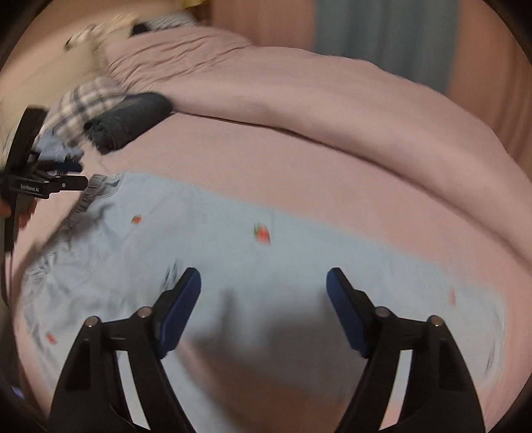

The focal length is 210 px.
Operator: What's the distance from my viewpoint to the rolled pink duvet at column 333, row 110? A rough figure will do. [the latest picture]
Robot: 26cm.
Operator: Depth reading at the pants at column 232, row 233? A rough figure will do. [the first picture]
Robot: 18cm.
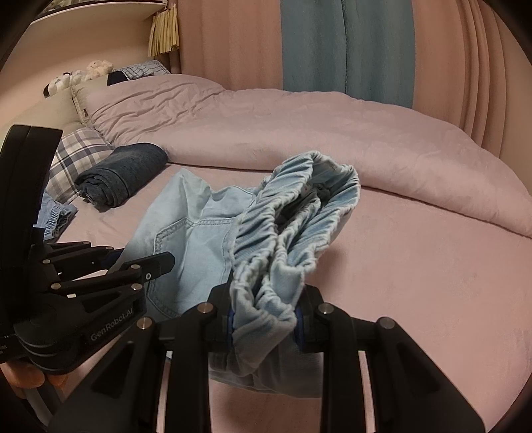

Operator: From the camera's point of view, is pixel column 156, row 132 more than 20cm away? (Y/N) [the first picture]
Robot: Y.
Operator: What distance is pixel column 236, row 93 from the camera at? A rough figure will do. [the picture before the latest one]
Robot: 31cm.
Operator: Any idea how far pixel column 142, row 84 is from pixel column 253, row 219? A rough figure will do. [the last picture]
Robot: 96cm.
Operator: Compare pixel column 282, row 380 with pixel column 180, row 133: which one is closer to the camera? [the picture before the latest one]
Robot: Pixel column 282, row 380.
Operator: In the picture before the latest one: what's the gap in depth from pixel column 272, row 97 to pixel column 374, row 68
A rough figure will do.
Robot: 18cm.
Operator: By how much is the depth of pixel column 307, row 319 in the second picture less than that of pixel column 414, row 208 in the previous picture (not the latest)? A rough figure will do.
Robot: 13cm.
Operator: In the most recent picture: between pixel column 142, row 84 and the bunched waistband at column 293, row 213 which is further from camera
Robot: Pixel column 142, row 84.
